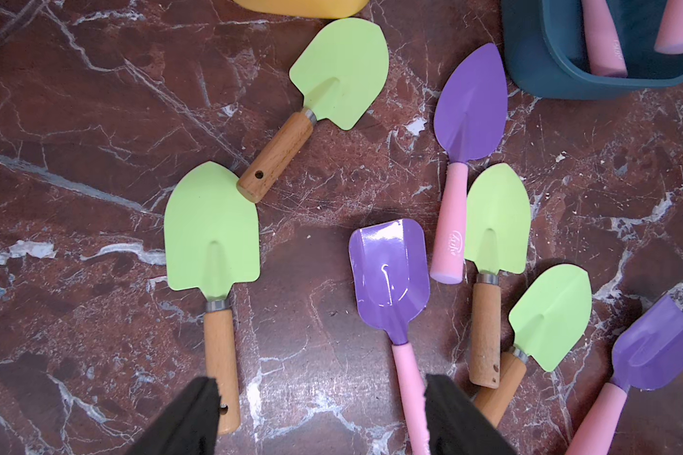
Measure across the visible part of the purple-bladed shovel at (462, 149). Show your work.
True size ≈ 21.4 cm
Opposite edges: (433, 278), (487, 43)
Size in pixels = √((487 − 433)² + (278 − 43)²) = 241 px
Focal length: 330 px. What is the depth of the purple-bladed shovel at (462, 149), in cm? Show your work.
Depth = focal length × true size ÷ size in pixels = 330 × 21.4 ÷ 241 = 29.3 cm
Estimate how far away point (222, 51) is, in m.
0.285
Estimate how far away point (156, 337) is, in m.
0.262
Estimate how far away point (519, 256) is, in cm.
31.3
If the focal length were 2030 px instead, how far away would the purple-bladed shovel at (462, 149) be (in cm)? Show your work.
Depth = focal length × true size ÷ size in pixels = 2030 × 21.4 ÷ 241 = 180.3 cm
